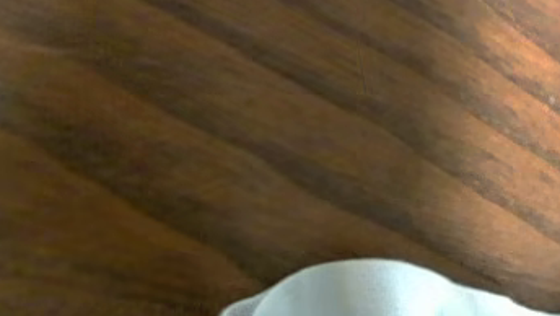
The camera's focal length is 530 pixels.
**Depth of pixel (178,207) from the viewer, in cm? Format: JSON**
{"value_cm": 8.9}

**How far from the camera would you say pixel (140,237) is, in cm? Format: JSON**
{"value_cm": 8.8}

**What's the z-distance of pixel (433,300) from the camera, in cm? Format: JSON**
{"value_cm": 10.9}

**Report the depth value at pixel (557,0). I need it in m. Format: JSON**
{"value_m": 0.114}

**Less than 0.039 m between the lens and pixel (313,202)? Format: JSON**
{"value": false}

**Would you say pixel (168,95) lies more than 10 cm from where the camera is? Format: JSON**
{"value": false}

